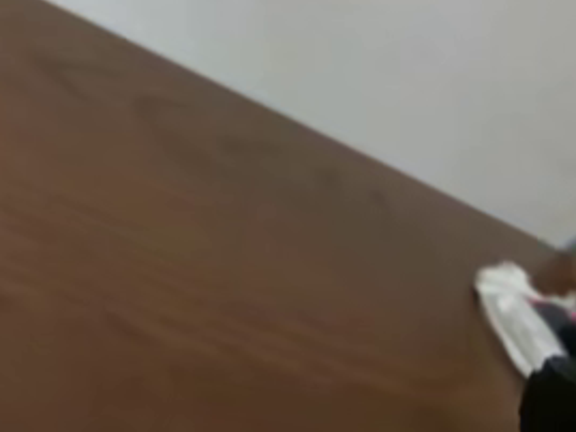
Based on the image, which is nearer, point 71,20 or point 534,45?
point 71,20

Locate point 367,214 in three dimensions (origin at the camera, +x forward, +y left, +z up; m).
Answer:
(0.770, -0.082, 0.003)

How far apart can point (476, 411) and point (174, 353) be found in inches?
12.91

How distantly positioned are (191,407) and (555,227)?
0.856 meters

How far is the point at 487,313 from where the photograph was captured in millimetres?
791

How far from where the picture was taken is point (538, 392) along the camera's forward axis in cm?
10.1

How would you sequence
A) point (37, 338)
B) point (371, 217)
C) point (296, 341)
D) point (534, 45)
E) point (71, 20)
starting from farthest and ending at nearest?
point (534, 45), point (371, 217), point (71, 20), point (296, 341), point (37, 338)

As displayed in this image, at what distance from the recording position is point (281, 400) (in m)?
0.488

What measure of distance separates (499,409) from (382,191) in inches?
10.56

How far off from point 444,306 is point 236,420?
36.3 centimetres

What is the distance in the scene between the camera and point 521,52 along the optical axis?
842 millimetres

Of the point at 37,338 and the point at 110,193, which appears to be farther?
the point at 110,193

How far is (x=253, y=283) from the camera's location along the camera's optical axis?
55.0 cm

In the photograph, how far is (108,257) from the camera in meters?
0.457

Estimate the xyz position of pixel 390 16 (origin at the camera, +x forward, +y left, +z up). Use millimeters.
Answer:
(748, -108, 215)

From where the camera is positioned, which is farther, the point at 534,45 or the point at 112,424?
the point at 534,45

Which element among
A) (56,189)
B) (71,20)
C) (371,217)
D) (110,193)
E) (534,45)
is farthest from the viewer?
(534,45)

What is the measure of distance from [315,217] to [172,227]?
7.90 inches

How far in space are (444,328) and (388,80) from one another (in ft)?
0.936

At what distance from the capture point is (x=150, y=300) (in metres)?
0.459

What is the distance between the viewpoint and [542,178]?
40.85 inches

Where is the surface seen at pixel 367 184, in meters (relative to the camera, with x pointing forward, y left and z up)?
(0.822, -0.088, 0.037)

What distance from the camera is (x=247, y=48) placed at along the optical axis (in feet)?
2.373
